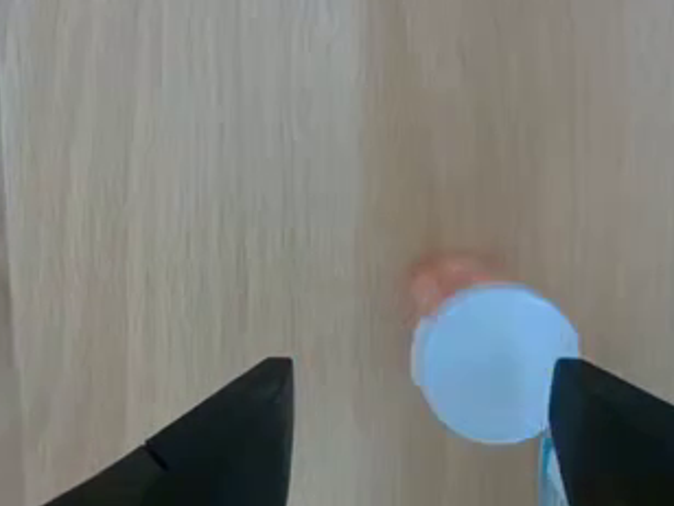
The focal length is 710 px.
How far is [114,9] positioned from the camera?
0.562ft

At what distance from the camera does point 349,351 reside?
7.16 inches

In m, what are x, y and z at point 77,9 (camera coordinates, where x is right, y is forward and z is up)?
(-0.062, 0.171, 0.058)

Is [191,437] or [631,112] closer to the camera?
[191,437]

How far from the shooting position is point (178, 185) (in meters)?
0.18

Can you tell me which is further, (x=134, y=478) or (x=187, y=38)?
(x=187, y=38)

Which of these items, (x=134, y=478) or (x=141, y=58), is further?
(x=141, y=58)

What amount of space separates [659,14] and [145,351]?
0.15 m

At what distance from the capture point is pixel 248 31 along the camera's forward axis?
17.2cm

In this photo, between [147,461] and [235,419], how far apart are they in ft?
0.04

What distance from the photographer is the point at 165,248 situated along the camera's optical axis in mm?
178

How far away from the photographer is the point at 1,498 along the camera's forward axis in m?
0.23

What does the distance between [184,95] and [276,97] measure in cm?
2.2

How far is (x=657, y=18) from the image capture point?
0.17m

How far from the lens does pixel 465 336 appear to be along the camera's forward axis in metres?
0.12

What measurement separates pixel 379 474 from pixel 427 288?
0.05 metres

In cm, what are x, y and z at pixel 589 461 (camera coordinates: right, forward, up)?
(3.2, 8.7, -2.6)

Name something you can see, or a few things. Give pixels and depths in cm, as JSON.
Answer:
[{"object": "small medicine bottle", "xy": [493, 364], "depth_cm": 11.5}]
